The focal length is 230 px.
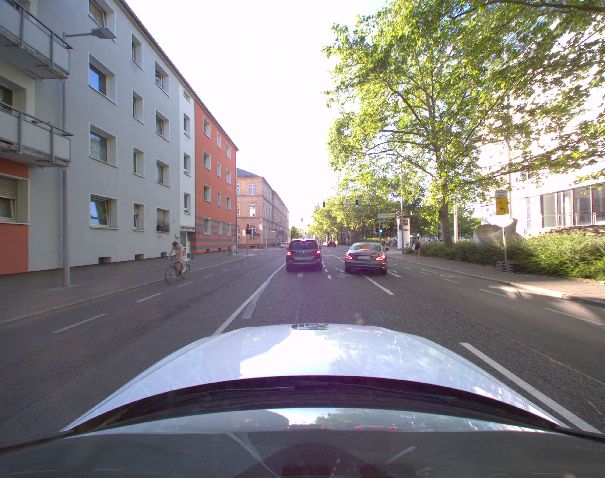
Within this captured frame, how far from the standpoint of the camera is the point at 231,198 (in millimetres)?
24813

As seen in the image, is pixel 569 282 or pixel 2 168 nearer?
pixel 2 168

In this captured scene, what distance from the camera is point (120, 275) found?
10323mm

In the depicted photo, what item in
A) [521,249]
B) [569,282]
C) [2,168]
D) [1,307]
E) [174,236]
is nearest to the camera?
[1,307]

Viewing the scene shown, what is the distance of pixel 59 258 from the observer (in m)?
7.70

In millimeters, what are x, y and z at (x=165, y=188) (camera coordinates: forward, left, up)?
(13522, 8422, 2880)

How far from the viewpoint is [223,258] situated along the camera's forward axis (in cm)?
1922

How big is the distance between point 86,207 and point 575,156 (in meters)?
16.9

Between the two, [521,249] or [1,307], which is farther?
[521,249]

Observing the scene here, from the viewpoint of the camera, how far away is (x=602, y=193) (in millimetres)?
21159

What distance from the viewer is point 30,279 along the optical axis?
7021 millimetres

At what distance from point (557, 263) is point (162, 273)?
16337 mm

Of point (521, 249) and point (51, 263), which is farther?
point (521, 249)

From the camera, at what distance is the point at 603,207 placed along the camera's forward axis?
19.9 m

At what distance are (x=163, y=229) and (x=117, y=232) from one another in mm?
3215

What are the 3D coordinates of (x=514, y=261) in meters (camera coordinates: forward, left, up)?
(9.40, -8.64, -0.97)

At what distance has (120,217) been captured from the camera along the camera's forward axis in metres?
10.2

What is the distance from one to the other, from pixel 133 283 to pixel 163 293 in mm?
2405

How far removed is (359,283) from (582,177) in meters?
7.14

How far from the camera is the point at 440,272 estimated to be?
10.7m

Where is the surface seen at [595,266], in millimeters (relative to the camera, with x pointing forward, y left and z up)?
(6943, -8857, -860)

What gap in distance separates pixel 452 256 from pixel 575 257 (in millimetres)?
6559

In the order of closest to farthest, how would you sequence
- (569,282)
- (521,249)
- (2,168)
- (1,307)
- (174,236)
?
1. (1,307)
2. (2,168)
3. (569,282)
4. (521,249)
5. (174,236)
